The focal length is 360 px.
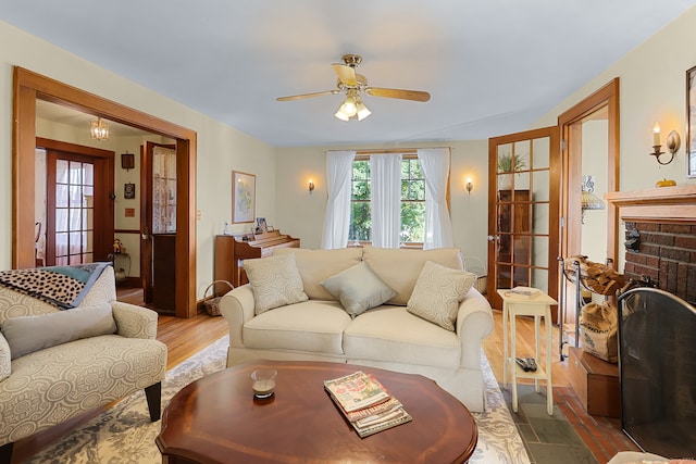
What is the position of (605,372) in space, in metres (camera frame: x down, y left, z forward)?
(0.84, -1.54, 2.15)

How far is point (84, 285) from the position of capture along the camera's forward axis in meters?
2.28

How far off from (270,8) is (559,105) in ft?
10.6

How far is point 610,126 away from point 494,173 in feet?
4.77

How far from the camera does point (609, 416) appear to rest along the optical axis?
83.4 inches

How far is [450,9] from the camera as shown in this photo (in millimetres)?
2049

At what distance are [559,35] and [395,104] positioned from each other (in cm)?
175

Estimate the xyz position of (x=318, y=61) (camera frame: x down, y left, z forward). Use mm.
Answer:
(-1324, 232, 2771)

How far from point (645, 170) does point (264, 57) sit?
287 cm

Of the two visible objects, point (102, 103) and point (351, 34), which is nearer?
point (351, 34)

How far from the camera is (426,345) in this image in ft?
7.17

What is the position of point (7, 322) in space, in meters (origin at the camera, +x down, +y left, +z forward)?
(0.46, 1.75, 1.83)

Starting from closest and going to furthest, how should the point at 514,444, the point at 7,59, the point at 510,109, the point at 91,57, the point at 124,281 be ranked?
the point at 514,444
the point at 7,59
the point at 91,57
the point at 510,109
the point at 124,281

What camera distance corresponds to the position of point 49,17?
220 cm

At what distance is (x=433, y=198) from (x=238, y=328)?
12.9 ft

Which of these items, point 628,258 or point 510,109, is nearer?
point 628,258

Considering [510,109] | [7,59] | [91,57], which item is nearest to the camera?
[7,59]

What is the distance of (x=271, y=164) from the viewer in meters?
6.14

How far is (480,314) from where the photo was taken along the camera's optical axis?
7.05 feet

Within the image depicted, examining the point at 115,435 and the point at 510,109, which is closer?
the point at 115,435

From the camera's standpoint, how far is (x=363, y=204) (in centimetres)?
608

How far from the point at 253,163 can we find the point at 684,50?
15.9 feet

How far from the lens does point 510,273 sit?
4.19 metres
